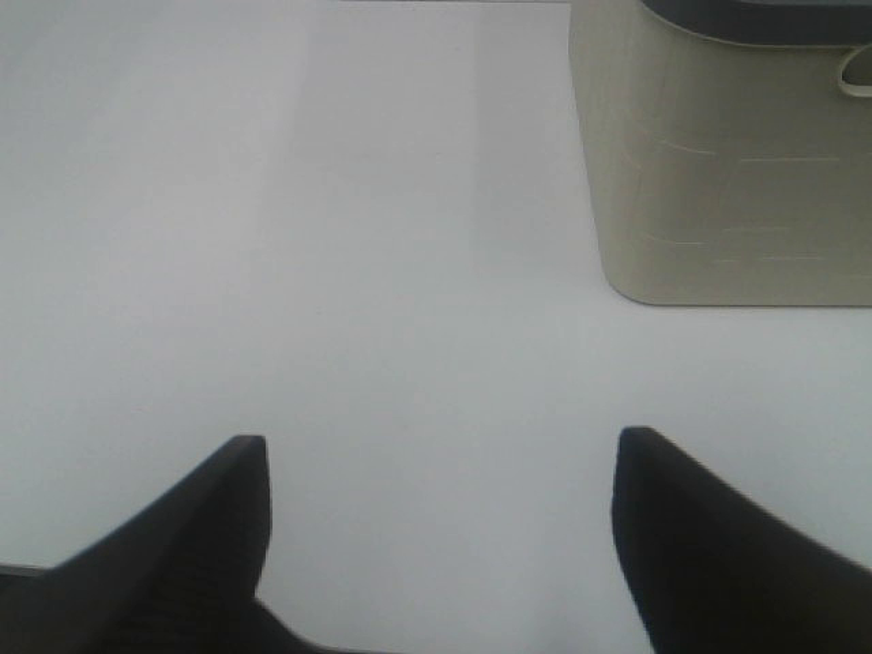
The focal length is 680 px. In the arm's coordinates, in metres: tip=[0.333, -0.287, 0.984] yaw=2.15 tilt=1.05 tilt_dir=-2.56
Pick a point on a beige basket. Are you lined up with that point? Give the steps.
Beige basket: at (722, 162)
Where the gripper would land, going straight down: below the image
Offset right in the image ~ 0.142 m
Offset up in the image ~ 0.208 m
Image right, in the arm's axes = (cos(yaw), sin(yaw)) = (cos(2.15), sin(2.15)) = (-0.547, 0.837)
Image up, in the arm's axes = (-sin(yaw), cos(yaw)) = (-0.837, -0.547)
Move = offset right * image right + offset up * image up = 0.142 * (-0.547, 0.837) + 0.208 * (-0.837, -0.547) = (-0.252, 0.005) m
New position = tip + move = (0.333, -0.287) + (-0.252, 0.005) = (0.081, -0.282) m
Distance to move = sqrt((-0.252)**2 + 0.005**2) = 0.252 m
Lined up (within 0.02 m)? 0.252 >= 0.02, so no
